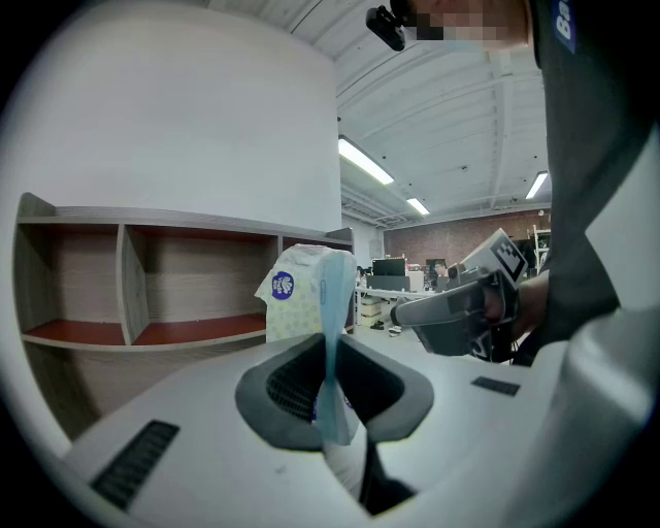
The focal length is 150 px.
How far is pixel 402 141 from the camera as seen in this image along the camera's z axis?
73.04 inches

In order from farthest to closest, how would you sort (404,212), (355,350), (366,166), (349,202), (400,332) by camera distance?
(404,212) > (349,202) > (400,332) > (366,166) > (355,350)

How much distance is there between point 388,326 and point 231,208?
3280 millimetres

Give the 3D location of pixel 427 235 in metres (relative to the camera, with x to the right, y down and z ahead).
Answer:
(3.375, -0.888, 4.873)

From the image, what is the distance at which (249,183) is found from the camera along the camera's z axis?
1.358ft

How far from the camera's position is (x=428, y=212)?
3936 mm

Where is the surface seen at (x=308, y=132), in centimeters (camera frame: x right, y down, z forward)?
(-9.6, -57.2, 57.1)

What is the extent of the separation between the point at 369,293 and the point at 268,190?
278.9 cm

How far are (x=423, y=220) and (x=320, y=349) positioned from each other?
6064mm

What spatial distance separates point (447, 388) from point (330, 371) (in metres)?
2.015

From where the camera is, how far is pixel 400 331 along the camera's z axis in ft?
8.451

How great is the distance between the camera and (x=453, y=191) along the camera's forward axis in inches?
123.59

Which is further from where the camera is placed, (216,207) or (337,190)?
(337,190)

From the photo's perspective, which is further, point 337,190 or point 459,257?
point 459,257

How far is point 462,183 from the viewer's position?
2701mm

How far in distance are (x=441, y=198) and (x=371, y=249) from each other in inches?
105.69

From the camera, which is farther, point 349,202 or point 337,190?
point 349,202

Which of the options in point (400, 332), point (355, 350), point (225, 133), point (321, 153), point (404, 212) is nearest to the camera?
point (355, 350)

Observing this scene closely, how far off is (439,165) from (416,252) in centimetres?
337.1

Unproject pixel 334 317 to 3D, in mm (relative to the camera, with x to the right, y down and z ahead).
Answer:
(3, 38, 102)

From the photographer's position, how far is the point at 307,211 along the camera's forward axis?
1.835 feet

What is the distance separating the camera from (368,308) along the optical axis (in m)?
3.034

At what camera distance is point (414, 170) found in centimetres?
257.4
